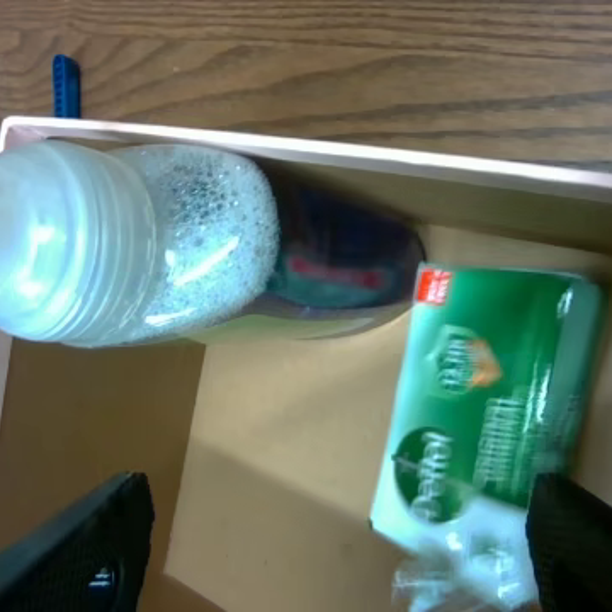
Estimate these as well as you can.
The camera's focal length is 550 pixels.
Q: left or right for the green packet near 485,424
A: right
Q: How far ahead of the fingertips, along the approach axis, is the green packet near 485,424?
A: roughly 55 mm
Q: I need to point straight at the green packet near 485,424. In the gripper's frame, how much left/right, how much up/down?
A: 43 mm to the right, then 24 mm down
